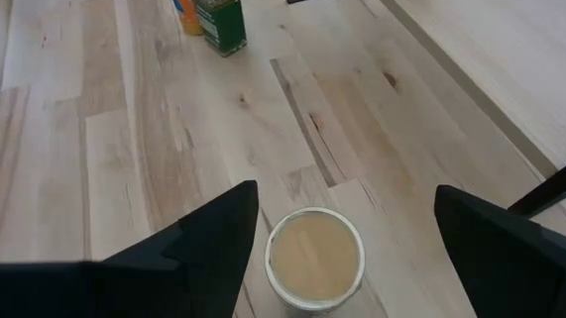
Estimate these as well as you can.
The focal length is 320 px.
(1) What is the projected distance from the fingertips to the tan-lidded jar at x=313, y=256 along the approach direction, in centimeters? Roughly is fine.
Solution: ~6 cm
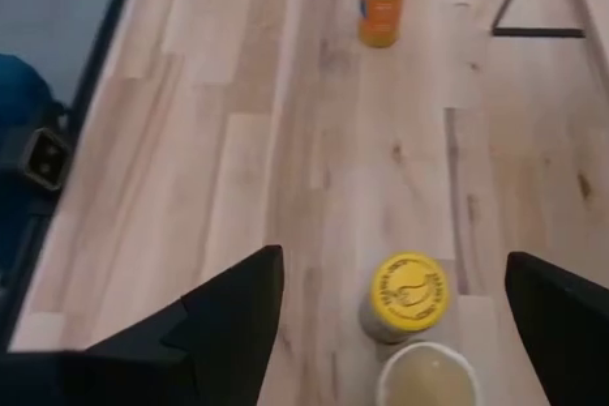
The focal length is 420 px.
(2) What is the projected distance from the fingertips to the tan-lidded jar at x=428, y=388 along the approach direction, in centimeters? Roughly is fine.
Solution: ~9 cm
